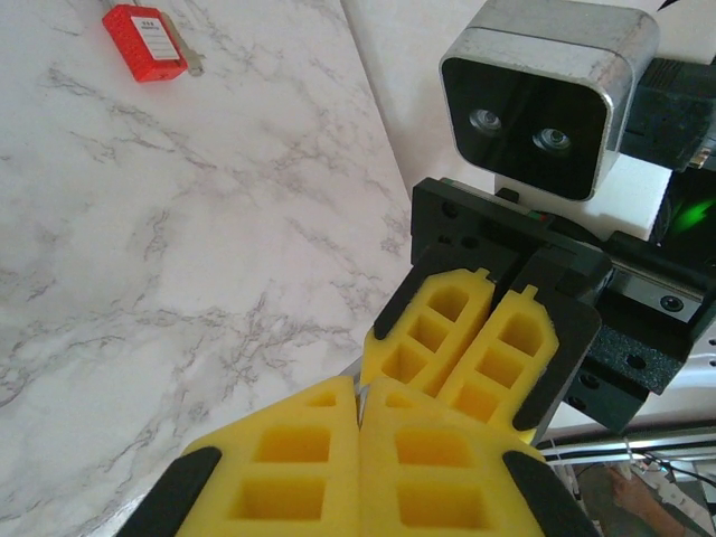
depth reading for the red padlock at column 145, row 43 ... 30 centimetres.
pixel column 493, row 99 distance from viewpoint ... 11 centimetres.
camera depth of pixel column 156, row 478 ... 24 centimetres.
